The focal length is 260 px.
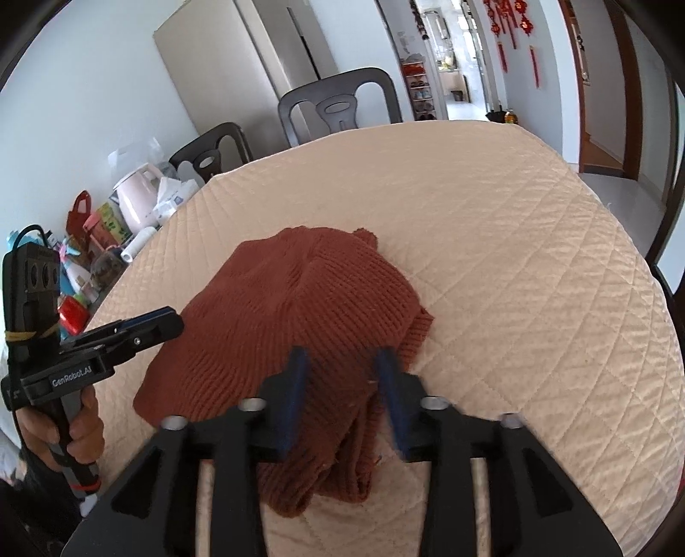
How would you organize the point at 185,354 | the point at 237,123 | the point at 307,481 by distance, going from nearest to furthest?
1. the point at 307,481
2. the point at 185,354
3. the point at 237,123

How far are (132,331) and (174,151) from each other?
133.5 centimetres

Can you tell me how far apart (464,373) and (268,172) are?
57.7 centimetres

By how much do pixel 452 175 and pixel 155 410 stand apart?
378 millimetres

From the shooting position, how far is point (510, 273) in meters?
0.166

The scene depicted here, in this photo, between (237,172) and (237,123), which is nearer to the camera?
(237,172)

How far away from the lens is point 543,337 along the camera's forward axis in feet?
0.411

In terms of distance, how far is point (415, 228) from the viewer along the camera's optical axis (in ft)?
0.775

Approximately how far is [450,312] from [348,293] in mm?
70

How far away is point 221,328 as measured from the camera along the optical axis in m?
0.169

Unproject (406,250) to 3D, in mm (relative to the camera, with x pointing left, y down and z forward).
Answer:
(-56, -32, 219)

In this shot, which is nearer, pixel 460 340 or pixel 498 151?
pixel 460 340

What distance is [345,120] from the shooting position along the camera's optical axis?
0.750 meters

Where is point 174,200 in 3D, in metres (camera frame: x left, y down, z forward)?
(0.487, -0.258, 0.631)

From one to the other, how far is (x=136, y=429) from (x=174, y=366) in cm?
11.0

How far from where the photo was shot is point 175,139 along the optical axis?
1.001m

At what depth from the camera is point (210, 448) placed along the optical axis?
0.063m

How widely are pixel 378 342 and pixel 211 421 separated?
8.9 cm

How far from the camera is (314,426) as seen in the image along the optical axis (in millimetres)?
104

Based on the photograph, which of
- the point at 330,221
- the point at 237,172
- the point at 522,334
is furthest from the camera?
the point at 237,172

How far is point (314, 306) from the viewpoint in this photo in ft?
0.503

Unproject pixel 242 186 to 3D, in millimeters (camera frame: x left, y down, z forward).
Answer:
(226, -234, 546)

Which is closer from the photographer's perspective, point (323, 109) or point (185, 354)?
point (185, 354)
